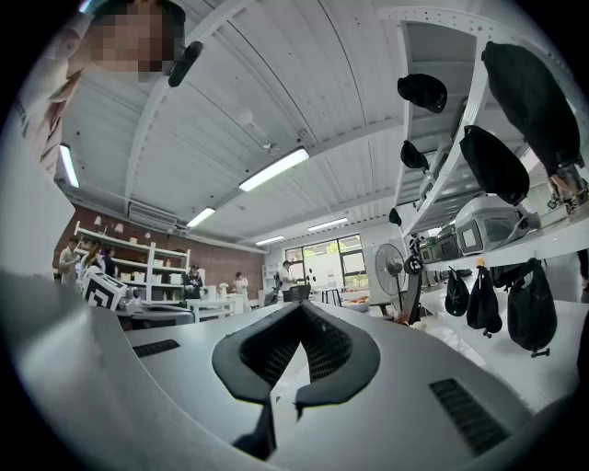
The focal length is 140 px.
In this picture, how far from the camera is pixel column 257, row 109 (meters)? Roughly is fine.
1.3
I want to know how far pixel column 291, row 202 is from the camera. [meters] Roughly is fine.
3.4
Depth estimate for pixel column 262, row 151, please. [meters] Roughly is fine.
1.9
